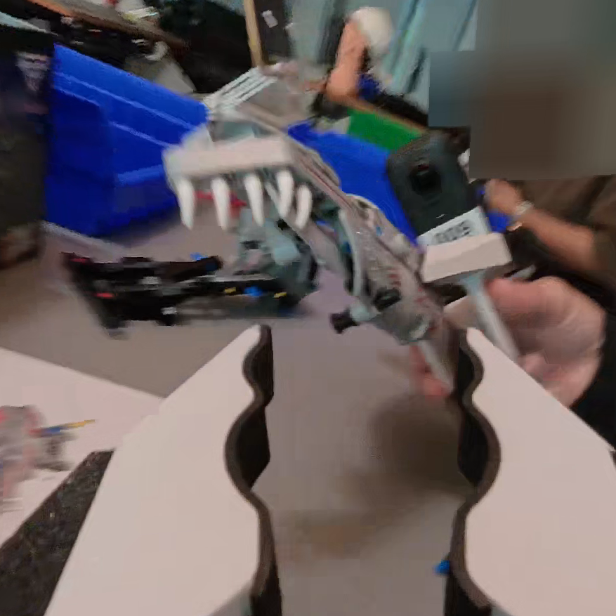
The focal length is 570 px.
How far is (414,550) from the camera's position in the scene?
0.844 ft

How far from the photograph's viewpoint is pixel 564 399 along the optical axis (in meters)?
0.296

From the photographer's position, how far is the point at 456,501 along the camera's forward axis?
0.303 m

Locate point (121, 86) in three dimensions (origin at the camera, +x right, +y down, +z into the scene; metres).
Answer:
(-0.183, -0.216, 0.645)

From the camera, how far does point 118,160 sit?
0.664m

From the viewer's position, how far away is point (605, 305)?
3.433 feet

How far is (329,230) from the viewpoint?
173 mm

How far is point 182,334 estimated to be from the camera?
0.391 metres

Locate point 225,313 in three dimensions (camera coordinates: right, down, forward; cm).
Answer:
(-5.9, 1.0, 43.9)

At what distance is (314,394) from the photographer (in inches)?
14.51

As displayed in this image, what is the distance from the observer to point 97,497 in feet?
0.279
